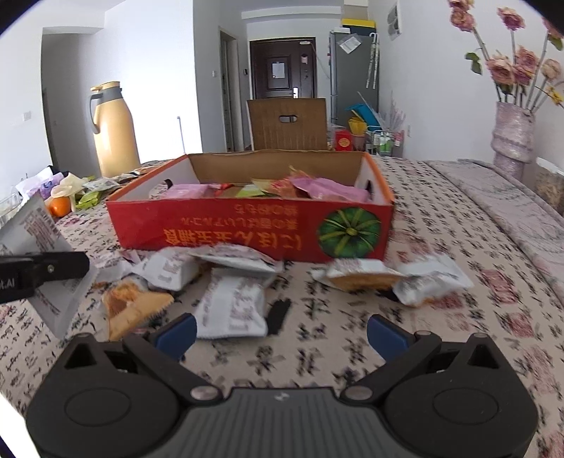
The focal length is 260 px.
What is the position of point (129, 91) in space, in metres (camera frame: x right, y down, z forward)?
(-1.829, -1.932, 2.263)

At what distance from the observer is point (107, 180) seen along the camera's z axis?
1.714 feet

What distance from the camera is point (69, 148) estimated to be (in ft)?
8.824

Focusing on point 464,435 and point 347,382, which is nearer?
point 464,435

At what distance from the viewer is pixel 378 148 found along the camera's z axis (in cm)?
181.9

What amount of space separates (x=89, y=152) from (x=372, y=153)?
3.586 meters

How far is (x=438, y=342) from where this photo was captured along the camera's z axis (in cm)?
7.4

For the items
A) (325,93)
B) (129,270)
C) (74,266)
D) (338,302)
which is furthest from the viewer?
(325,93)

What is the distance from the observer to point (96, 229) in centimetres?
36.0

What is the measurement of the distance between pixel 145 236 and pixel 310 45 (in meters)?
4.834

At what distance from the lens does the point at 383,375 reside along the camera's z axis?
0.203 ft

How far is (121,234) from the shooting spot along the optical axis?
11.30 inches

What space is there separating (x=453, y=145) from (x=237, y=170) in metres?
1.141

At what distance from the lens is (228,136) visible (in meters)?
3.415

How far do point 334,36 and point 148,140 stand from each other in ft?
8.088

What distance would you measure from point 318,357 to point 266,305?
2.58 inches

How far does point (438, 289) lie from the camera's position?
191 millimetres

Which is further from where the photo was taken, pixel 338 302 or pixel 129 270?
pixel 129 270

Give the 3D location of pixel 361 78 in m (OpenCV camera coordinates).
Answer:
(0.880, -1.998, 2.384)

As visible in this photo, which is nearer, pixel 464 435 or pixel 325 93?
pixel 464 435

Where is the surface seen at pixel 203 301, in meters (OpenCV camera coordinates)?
(-0.062, 0.036, 0.197)

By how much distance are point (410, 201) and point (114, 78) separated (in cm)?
352.8

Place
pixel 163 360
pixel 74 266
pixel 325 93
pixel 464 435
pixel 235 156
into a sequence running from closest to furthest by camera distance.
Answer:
pixel 464 435, pixel 163 360, pixel 74 266, pixel 235 156, pixel 325 93
